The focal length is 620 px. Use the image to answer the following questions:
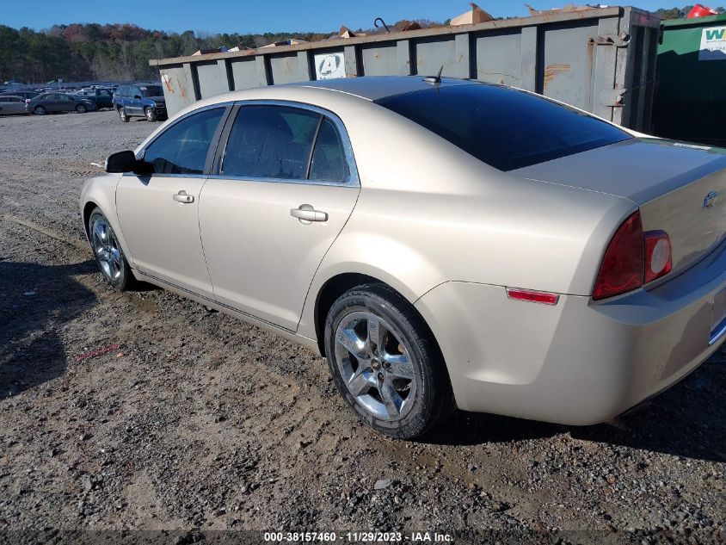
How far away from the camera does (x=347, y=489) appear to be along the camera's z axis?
2.68 m

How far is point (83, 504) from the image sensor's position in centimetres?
269

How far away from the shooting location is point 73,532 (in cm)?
253

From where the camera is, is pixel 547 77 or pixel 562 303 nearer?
pixel 562 303

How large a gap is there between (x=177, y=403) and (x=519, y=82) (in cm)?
488

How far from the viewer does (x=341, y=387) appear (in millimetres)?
3195

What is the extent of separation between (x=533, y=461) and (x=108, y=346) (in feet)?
9.80

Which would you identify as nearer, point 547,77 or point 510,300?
point 510,300

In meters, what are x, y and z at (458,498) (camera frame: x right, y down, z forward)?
(0.40, 0.94, 2.58)

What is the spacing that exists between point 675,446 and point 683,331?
701 millimetres

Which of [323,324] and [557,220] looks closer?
[557,220]

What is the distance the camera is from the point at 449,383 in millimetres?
2735

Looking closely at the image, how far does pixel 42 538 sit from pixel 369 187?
80.0 inches

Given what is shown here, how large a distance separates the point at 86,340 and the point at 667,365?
3.76 meters

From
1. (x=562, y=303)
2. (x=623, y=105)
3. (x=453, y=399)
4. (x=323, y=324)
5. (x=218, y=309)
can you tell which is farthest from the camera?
(x=623, y=105)

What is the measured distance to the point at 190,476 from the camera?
112 inches

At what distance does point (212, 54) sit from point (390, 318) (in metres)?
8.12

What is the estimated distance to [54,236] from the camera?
749cm

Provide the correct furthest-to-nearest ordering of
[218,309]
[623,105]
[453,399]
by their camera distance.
[623,105], [218,309], [453,399]

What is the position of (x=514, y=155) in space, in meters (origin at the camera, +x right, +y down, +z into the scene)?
(0.70, -0.54, 2.84)

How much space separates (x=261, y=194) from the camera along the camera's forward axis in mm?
3429

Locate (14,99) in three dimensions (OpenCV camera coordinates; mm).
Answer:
(-21931, -10870, 38922)

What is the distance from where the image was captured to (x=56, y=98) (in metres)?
39.0
